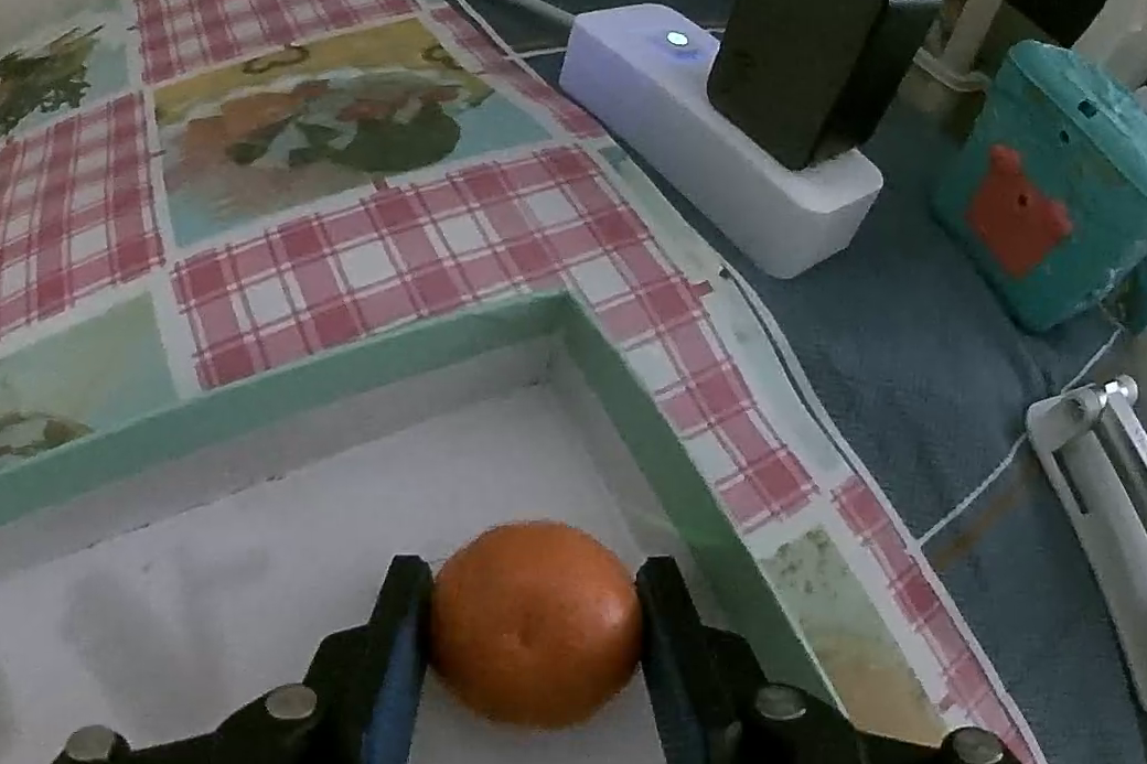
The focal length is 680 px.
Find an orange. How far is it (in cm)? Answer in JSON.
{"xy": [534, 628], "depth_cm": 9.9}
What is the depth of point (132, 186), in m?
0.176
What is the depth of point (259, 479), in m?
0.137
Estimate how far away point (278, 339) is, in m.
0.153
